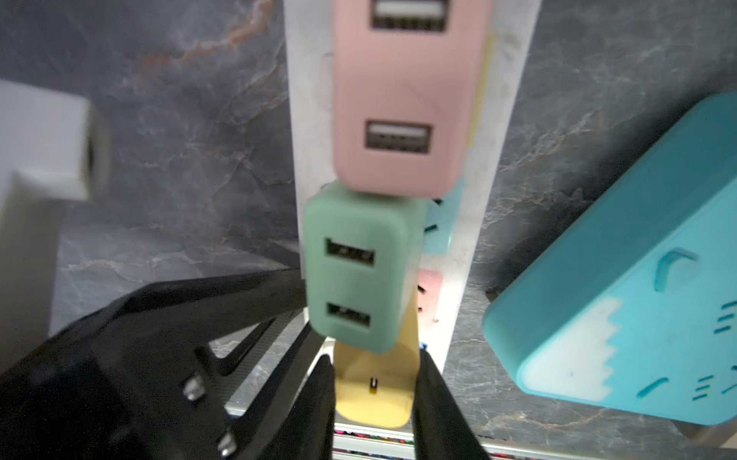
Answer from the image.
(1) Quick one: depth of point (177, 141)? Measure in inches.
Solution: 5.2
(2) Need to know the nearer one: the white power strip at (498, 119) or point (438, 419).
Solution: point (438, 419)
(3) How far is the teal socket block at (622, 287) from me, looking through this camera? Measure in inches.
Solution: 3.7
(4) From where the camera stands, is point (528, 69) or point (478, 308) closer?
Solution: point (528, 69)
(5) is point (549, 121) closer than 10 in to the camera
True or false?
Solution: true
